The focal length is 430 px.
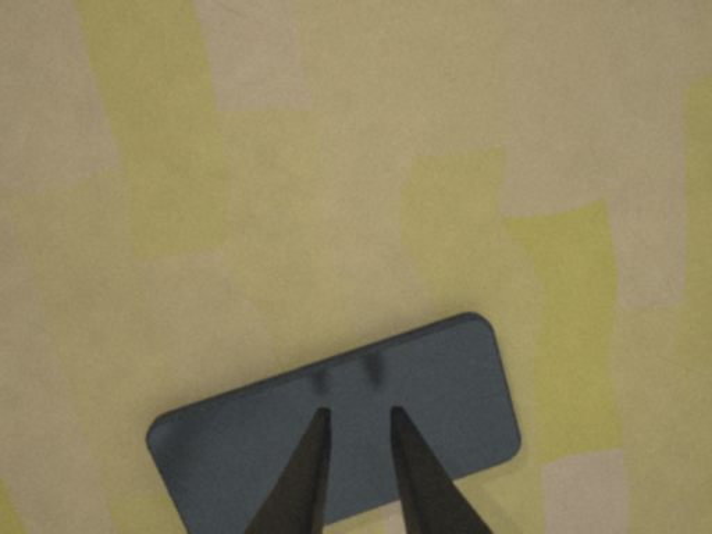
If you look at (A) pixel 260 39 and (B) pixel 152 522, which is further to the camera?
(B) pixel 152 522

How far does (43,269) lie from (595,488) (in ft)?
0.90

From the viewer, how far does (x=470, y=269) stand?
7.46 inches

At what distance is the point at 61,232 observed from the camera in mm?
169

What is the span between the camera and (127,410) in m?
0.19

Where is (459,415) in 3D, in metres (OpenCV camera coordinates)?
(0.046, 0.066, 0.193)

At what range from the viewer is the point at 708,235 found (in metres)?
0.20

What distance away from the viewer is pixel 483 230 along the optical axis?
7.35 inches

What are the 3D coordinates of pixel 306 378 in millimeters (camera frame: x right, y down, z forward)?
(-21, 47, 183)

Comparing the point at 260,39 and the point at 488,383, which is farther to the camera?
the point at 488,383

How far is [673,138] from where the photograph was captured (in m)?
0.19

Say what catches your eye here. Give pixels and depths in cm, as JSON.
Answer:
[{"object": "phone", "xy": [360, 385], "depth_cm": 18.6}]

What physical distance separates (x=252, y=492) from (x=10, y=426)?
0.345ft

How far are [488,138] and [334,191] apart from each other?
0.223 feet

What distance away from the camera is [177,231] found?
0.17m

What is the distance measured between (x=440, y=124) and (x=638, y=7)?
0.09 metres

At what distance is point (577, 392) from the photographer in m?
0.21
